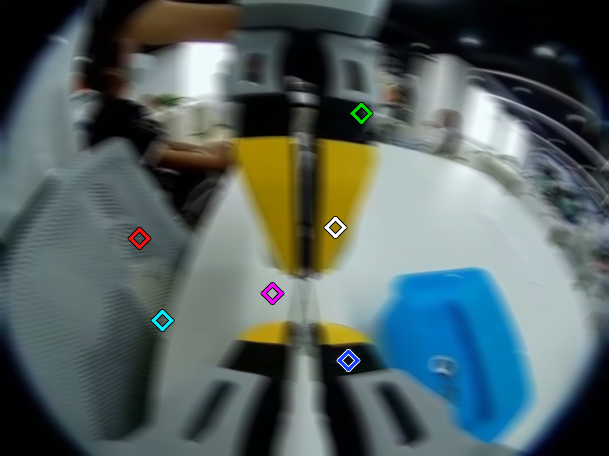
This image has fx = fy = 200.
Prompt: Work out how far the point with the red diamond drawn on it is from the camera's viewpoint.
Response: about 162 millimeters

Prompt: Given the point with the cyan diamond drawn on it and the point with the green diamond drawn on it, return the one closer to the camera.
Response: the point with the green diamond drawn on it

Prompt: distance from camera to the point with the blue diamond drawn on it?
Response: about 68 millimeters

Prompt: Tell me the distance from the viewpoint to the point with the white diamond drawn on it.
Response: about 69 millimeters

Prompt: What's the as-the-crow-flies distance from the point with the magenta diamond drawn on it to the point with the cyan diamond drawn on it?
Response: about 132 millimeters

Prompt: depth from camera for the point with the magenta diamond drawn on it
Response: about 181 millimeters

